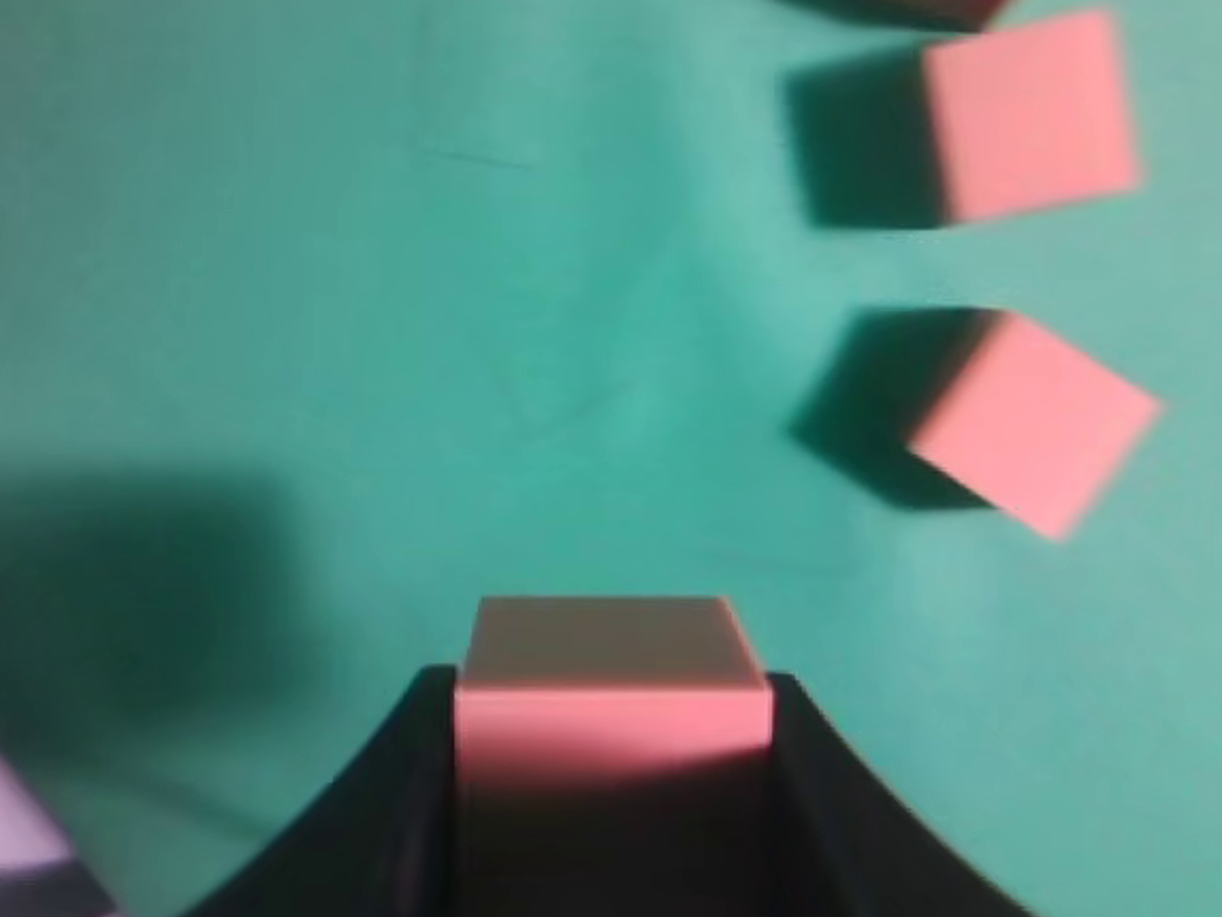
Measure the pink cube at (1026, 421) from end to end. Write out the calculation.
Actual span ≈ 3.1 cm
Opposite edges: (956, 376), (1111, 475)
Span in the image = sqrt((1111 - 956)^2 + (475 - 376)^2) = 184 px
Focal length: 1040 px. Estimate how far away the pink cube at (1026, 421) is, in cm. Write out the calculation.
Depth = focal length * actual span / span in the image = 1040 * 3.1 / 184 = 17.5 cm
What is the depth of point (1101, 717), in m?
0.220
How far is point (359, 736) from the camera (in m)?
0.246
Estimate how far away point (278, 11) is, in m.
0.224
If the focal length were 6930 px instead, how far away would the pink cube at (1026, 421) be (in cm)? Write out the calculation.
Depth = focal length * actual span / span in the image = 6930 * 3.1 / 184 = 116.8 cm
